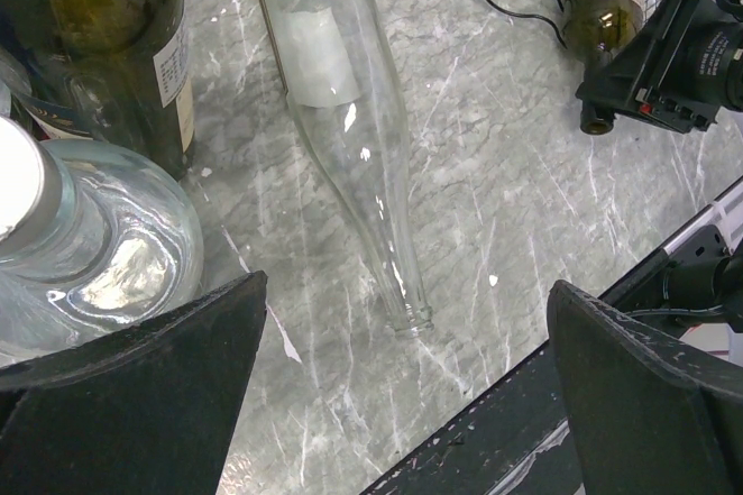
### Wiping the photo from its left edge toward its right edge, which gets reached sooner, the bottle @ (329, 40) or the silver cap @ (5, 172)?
the silver cap

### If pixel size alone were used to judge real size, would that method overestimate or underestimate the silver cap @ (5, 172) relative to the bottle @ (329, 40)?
overestimate

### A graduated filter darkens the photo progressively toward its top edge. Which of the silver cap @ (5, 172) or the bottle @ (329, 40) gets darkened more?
the bottle

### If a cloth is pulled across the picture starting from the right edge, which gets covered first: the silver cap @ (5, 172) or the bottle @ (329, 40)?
the bottle

